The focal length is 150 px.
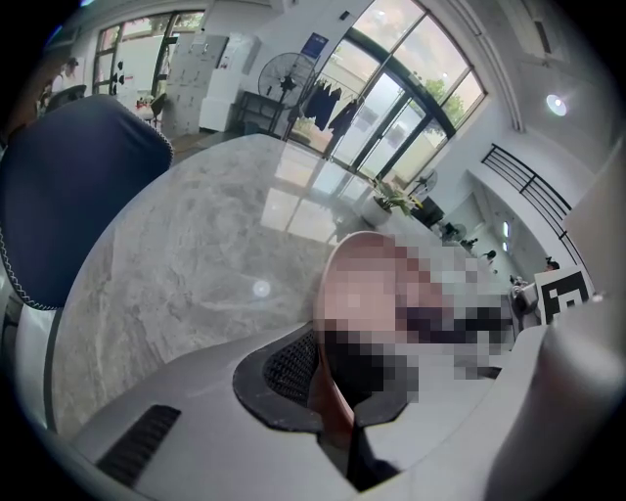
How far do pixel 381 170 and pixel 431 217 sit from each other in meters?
1.935

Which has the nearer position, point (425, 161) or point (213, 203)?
point (213, 203)

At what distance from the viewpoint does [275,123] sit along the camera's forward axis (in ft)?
7.224

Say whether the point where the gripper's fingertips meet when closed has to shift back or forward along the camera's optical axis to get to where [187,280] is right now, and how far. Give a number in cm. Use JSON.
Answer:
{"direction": "back", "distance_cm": 2.4}

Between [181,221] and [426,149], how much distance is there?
4.903 meters

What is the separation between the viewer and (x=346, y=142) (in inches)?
113.99

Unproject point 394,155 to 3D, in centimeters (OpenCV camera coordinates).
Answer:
(193.5, -237.0, 311.0)

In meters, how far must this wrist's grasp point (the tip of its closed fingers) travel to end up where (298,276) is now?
0.047

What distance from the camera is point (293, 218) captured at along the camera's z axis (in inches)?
7.20

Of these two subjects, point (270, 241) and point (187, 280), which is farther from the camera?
point (270, 241)

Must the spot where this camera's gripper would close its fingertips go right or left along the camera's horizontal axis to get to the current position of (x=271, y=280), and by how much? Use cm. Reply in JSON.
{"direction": "left", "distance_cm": 4.8}

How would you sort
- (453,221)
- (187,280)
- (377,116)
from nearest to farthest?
(187,280), (377,116), (453,221)

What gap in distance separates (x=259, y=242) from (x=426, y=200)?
187.04 inches

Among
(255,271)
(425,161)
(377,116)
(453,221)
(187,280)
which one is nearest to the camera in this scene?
(187,280)

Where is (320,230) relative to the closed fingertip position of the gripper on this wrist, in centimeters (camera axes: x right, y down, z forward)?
(-0.4, -7.9, 8.8)

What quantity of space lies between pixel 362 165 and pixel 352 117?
4.270ft

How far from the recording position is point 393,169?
135.76 inches

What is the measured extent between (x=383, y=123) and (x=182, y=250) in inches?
158.19

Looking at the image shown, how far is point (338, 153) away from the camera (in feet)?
10.185

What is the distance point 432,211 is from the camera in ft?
11.161

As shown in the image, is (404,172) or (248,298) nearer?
(248,298)

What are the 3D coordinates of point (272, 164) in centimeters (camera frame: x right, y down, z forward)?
(-8.3, -15.6, 24.5)

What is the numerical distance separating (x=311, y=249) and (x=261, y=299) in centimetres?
8.0

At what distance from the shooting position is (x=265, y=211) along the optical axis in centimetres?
16.5

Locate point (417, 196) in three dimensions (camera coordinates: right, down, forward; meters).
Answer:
(2.720, -1.452, 3.482)

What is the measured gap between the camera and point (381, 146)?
2.956m

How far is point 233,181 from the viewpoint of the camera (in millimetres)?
167
